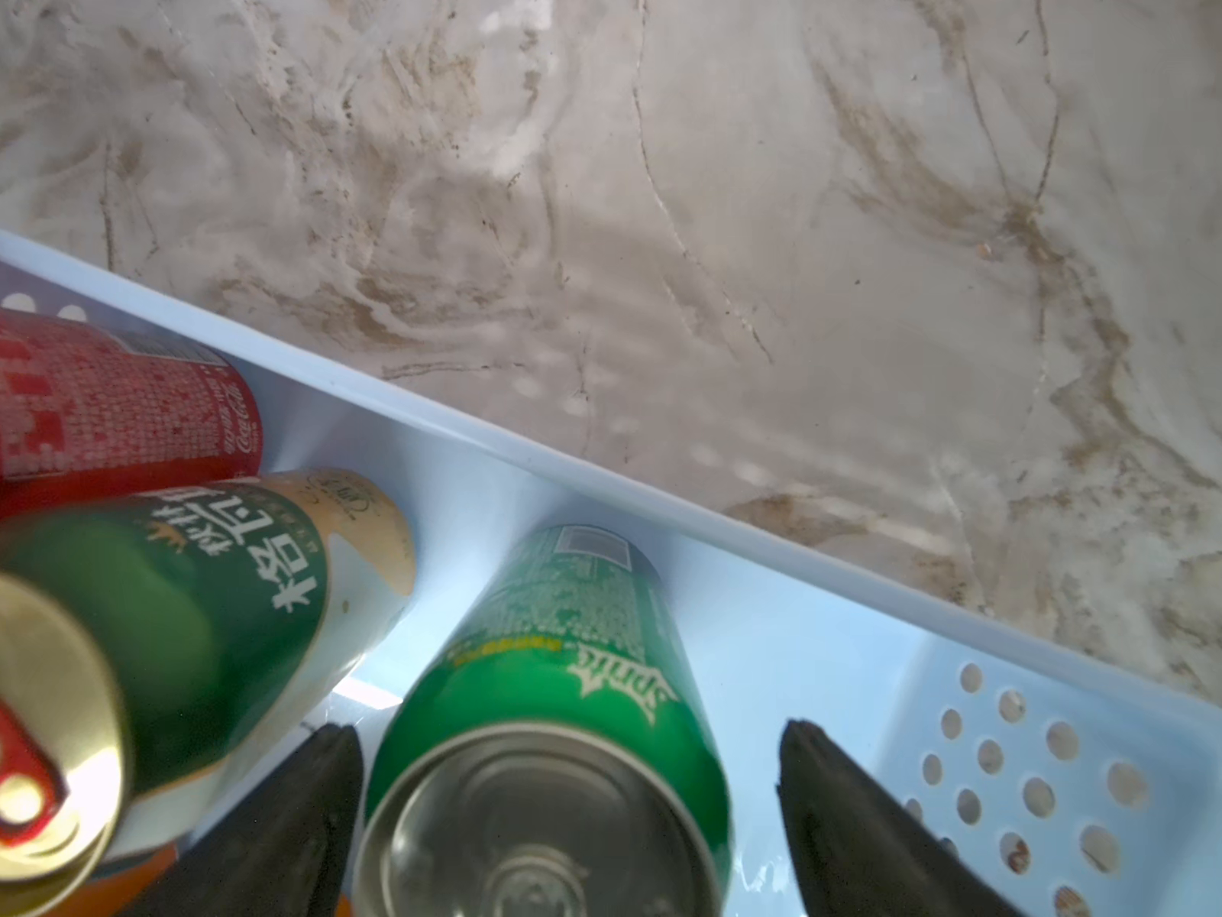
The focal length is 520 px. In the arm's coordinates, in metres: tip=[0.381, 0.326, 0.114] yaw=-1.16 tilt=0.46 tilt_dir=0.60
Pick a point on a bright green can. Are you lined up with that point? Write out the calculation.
Bright green can: at (544, 658)
Spot straight below the gripper: (573, 750)
Gap right in the image ≈ -0.004 m
Gap up in the image ≈ 0.019 m
Image right, in the arm's axes = (cos(yaw), sin(yaw)) = (cos(-1.16), sin(-1.16)) = (0.399, -0.917)
Image up, in the arm's axes = (-sin(yaw), cos(yaw)) = (0.917, 0.399)
Move = gap right × image right + gap up × image up = -0.004 × (0.399, -0.917) + 0.019 × (0.917, 0.399) = (0.016, 0.011) m
New position = tip + move = (0.381, 0.326) + (0.016, 0.011) = (0.397, 0.337) m
Distance to move = √(0.016² + 0.011²) = 0.019 m
Lined up (within 0.02 m)? 0.019 < 0.02, so yes
